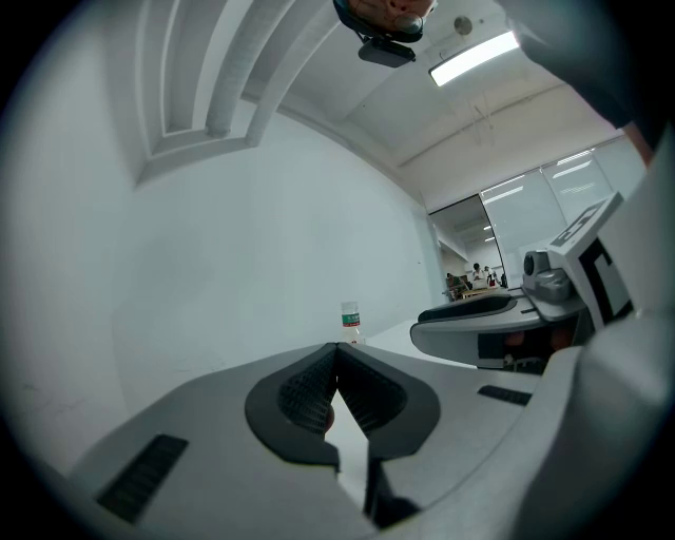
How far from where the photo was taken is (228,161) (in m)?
0.646

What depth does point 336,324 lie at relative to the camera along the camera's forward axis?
85.6 cm

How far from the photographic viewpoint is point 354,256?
1.064 meters

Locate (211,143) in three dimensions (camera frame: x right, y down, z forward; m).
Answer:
(-0.684, -0.668, 0.590)

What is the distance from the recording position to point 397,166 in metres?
2.620

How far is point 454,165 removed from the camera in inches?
88.77

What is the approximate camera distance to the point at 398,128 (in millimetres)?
2043

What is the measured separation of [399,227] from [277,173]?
1.293m

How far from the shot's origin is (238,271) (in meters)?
0.605

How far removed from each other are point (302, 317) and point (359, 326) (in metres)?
0.446

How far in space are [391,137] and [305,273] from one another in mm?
2887

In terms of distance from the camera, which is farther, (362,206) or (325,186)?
(362,206)

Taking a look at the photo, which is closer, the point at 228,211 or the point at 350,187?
the point at 228,211

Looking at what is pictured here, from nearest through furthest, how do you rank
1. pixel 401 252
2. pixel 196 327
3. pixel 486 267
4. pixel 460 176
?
pixel 196 327, pixel 401 252, pixel 460 176, pixel 486 267

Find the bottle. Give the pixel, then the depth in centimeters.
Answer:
[350,322], 35.6 centimeters

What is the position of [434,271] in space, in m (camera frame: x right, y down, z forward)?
(1.323, 0.060, 2.004)

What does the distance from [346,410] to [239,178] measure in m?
0.993

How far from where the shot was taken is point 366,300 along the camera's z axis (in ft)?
3.425
